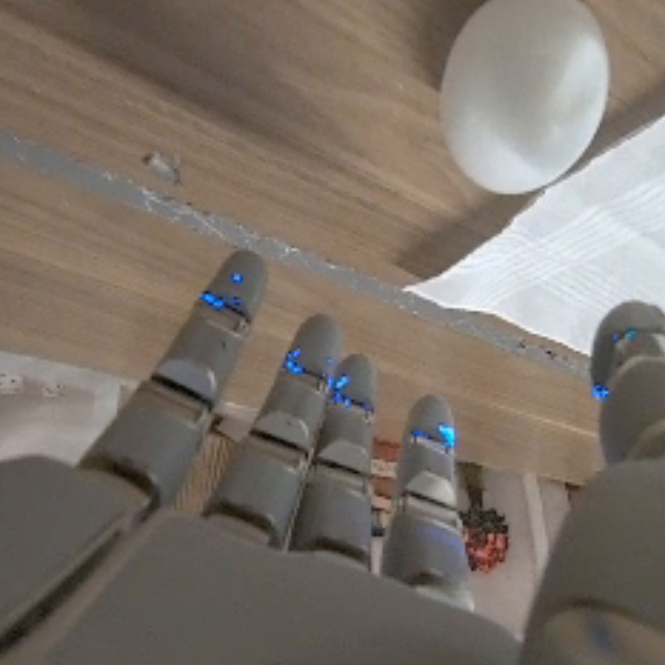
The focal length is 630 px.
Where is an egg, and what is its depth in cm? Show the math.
Position in the image: (523, 84)
Edge pixels: (440, 91), (606, 91)
Size in pixels = 606 - 440 = 166 px
Actual size: about 4.1 cm
Distance from the camera = focal length * actual size / size in pixels = 630 * 4.1 / 166 = 15.6 cm
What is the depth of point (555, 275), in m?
0.297
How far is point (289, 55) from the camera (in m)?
0.192
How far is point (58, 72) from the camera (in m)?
0.205
